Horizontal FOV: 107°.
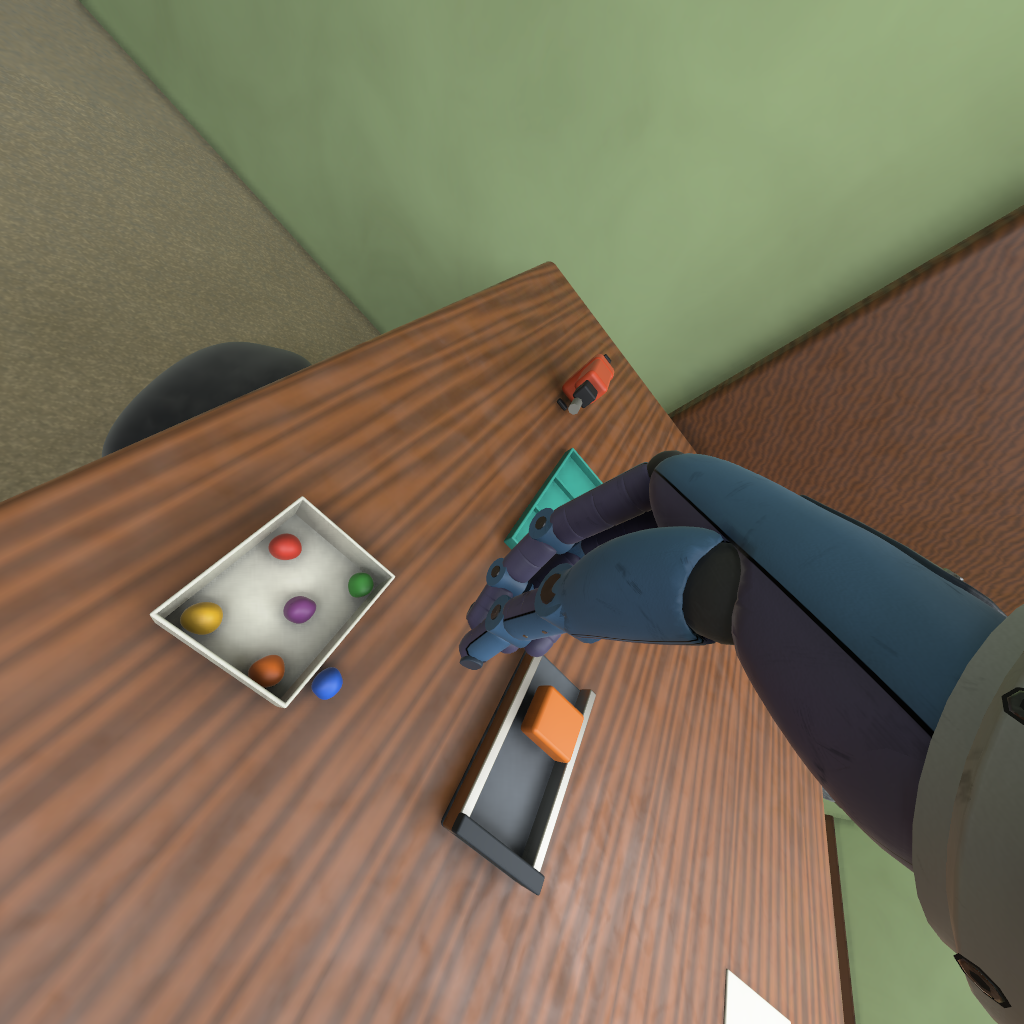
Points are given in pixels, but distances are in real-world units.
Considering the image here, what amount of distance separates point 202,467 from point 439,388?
29.8 centimetres

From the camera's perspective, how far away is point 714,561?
0.260 feet

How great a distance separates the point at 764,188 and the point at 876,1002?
3235mm

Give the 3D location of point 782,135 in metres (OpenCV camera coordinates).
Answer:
(0.546, -0.760, 0.754)

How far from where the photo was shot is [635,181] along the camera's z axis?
2.935 ft

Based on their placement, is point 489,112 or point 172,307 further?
point 172,307

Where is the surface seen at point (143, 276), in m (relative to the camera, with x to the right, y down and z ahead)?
(-1.046, -0.669, 1.061)

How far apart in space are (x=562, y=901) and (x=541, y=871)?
40 millimetres

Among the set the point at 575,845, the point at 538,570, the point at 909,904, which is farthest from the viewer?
the point at 909,904

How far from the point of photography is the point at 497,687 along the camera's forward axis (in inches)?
16.73

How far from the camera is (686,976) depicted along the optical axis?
44.4cm

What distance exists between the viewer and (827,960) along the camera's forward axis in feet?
2.017

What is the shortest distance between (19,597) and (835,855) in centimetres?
337.8

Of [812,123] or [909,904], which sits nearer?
[812,123]

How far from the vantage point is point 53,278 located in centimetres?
93.6

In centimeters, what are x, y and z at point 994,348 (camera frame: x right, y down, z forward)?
(90.8, -30.8, 70.3)

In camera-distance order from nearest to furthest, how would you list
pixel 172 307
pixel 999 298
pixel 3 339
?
pixel 999 298 → pixel 3 339 → pixel 172 307

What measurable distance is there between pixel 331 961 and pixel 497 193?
4.703 ft

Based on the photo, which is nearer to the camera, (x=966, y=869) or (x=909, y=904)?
(x=966, y=869)

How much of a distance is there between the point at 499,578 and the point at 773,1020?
80.5cm

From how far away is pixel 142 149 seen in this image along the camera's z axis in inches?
46.65

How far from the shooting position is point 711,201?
0.858m

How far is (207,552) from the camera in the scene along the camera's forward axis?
12.14 inches
